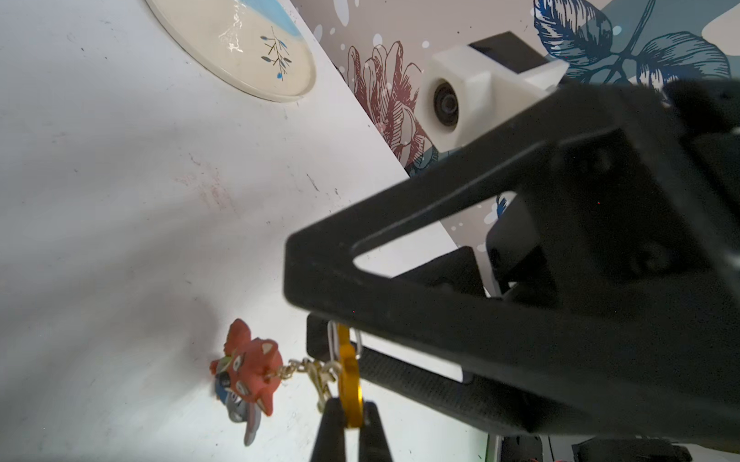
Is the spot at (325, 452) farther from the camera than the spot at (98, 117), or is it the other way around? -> the spot at (98, 117)
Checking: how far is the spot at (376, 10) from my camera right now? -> 52 cm
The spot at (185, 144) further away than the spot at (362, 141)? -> no
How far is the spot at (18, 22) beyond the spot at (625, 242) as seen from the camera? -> 13 cm
